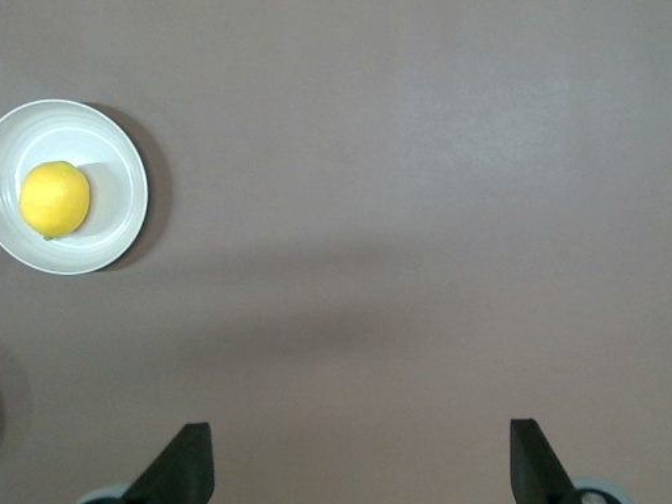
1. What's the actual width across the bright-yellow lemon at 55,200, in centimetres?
7.6 centimetres
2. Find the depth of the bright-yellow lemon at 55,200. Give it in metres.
0.534 metres
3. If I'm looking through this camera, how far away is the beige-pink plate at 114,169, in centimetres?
58.1 centimetres
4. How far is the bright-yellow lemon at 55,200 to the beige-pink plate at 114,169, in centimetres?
7.2 centimetres
